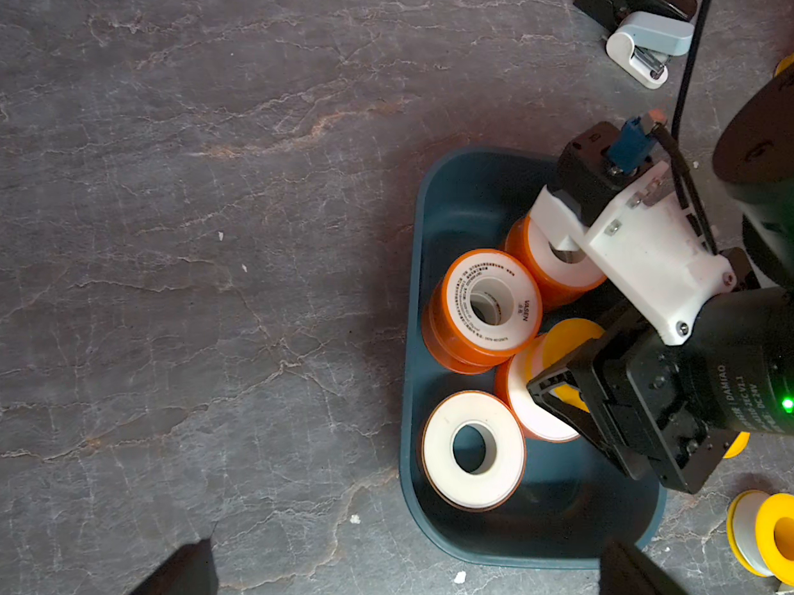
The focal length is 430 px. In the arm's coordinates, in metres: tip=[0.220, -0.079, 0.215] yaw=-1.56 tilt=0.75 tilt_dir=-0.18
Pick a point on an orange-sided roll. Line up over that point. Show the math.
Orange-sided roll: pixel (564, 279)
Spot straight below the gripper: (352, 483)
Gap right in the picture ≈ 0.138 m
Gap up in the picture ≈ 0.125 m
Picture right, in the arm's axes = (cos(yaw), sin(yaw)) = (cos(-1.56), sin(-1.56)) = (0.011, -1.000)
Picture up, in the arm's axes = (-sin(yaw), cos(yaw)) = (1.000, 0.011)
Move = gap right × picture right + gap up × picture up = 0.138 × (0.011, -1.000) + 0.125 × (1.000, 0.011) = (0.127, -0.137) m
Goal = tip + move = (0.220, -0.079) + (0.127, -0.137) = (0.347, -0.216) m
Distance to move = √(0.127² + (-0.137)²) = 0.187 m
Already lined up (within 0.02 m)? 0.187 ≥ 0.02, so no
